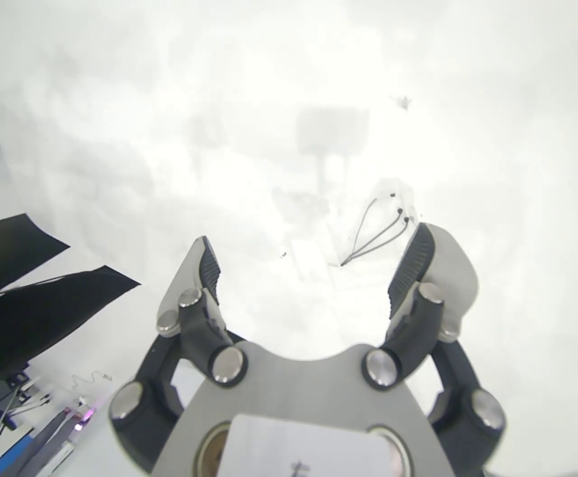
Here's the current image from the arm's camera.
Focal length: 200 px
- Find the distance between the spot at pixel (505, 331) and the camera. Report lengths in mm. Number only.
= 231
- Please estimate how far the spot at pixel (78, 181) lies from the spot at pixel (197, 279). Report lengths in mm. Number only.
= 370
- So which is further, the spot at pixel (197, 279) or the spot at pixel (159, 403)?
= spot at pixel (197, 279)
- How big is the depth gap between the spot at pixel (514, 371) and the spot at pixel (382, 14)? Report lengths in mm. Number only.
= 92
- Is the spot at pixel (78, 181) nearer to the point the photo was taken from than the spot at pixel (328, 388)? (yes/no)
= No.
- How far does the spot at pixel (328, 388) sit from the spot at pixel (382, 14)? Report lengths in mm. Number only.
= 237
